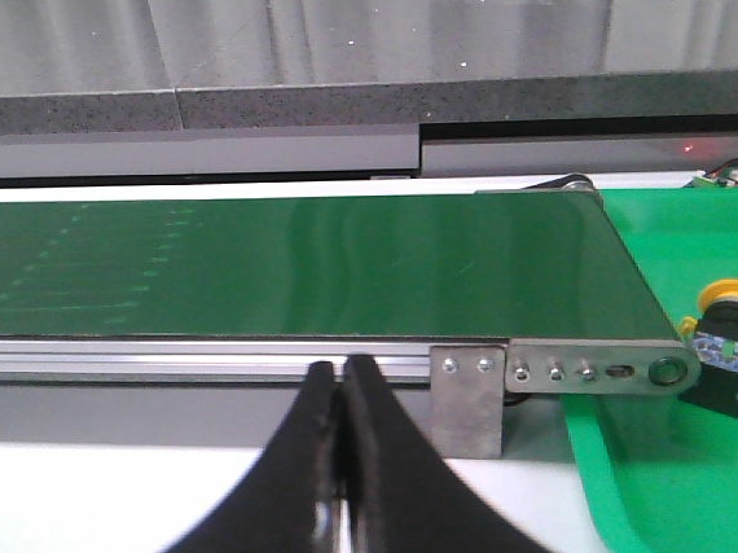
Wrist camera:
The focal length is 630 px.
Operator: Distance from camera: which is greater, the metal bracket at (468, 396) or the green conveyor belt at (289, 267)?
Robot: The green conveyor belt.
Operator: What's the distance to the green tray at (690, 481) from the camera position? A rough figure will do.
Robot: ~29 centimeters.
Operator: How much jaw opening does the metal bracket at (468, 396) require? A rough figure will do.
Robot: ~3 centimeters.
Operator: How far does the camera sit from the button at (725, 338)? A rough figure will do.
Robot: ~33 centimeters.
